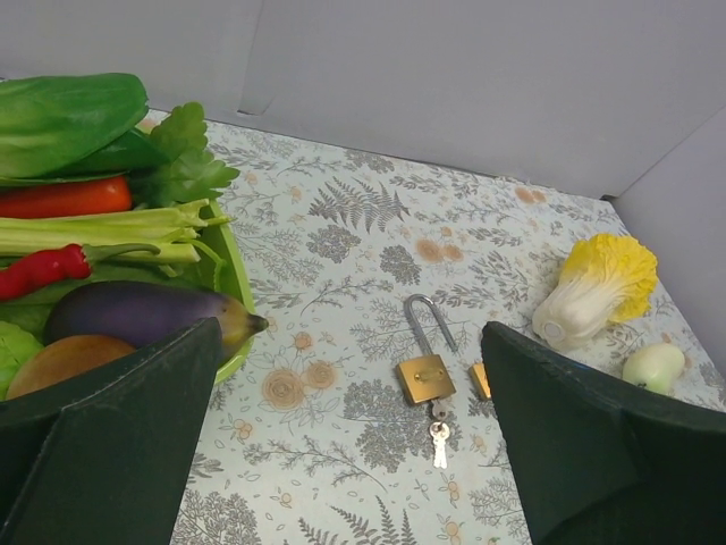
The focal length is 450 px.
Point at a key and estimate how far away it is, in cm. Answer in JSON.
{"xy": [439, 432], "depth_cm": 45.0}
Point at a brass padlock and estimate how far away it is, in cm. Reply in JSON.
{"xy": [424, 377], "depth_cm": 46.4}
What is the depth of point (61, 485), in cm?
7.0
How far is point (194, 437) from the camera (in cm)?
12.8
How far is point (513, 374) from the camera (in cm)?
12.1
